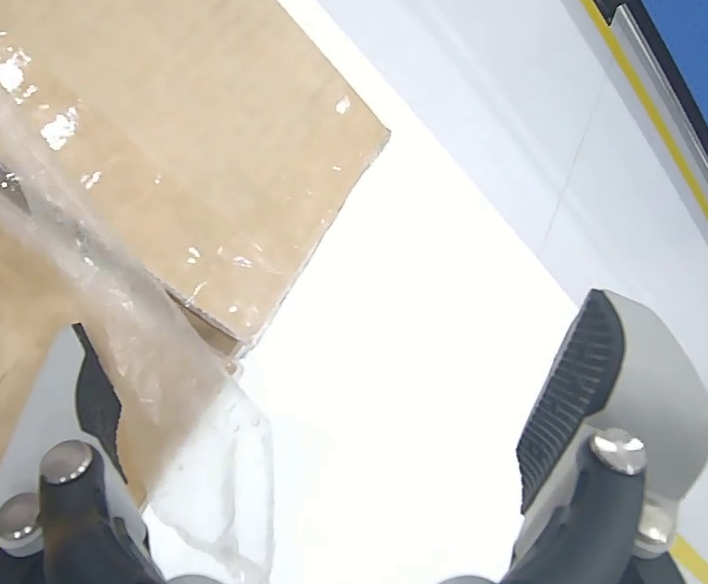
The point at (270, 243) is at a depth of 7 inches.
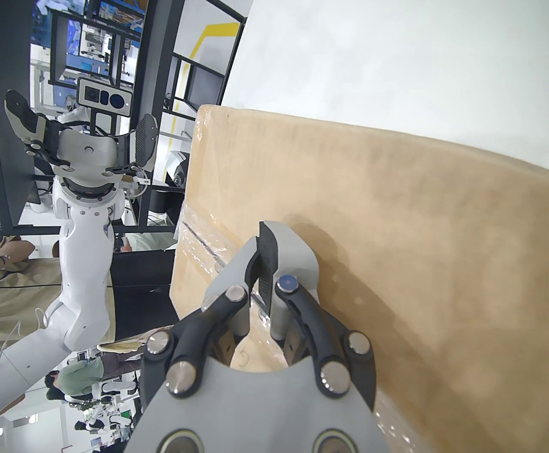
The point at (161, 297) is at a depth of 30 inches.
